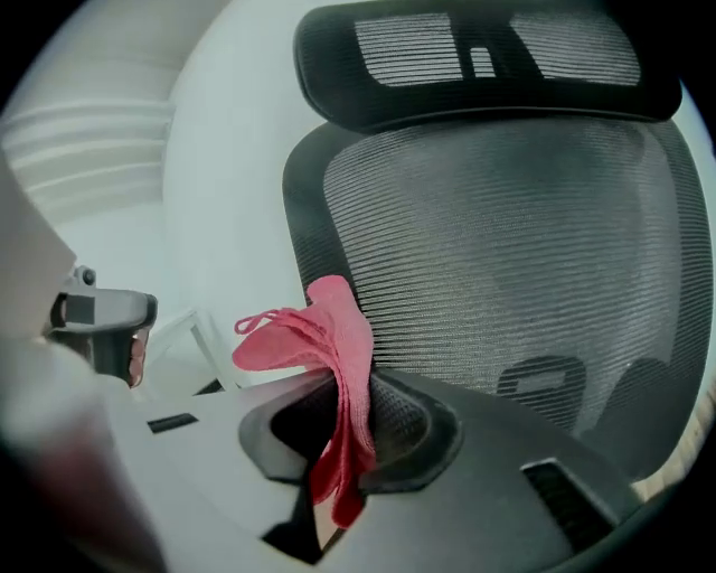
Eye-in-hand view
<question>Any idea how far the cloth at 337,341 is from point 304,261?
(A) 9.4cm
(B) 4.4cm
(C) 2.0cm
(D) 20.4cm</question>
<answer>(A) 9.4cm</answer>
<question>What is the distance between the camera and the cloth at 337,341?
(A) 9.3cm
(B) 4.4cm
(C) 6.4cm</question>
<answer>(A) 9.3cm</answer>
<question>How far from the camera would you say point 316,339 is?
(A) 9.8cm
(B) 13.7cm
(C) 7.0cm</question>
<answer>(A) 9.8cm</answer>
<question>How far does point 391,359 lie from the point of view of this shot?
(A) 8.1cm
(B) 13.5cm
(C) 22.4cm
(D) 4.9cm</question>
<answer>(B) 13.5cm</answer>
<question>distance from camera to point 318,253?
(A) 7.4cm
(B) 16.1cm</question>
<answer>(B) 16.1cm</answer>
<question>What's the z-distance of point 473,168 from the camera?
(A) 19.6cm
(B) 9.6cm</question>
<answer>(B) 9.6cm</answer>
<question>Give the depth of point 298,193 relative to the camera.
(A) 16.7cm
(B) 8.7cm</question>
<answer>(A) 16.7cm</answer>
<question>the depth at point 304,261?
(A) 32.4cm
(B) 15.9cm</question>
<answer>(B) 15.9cm</answer>
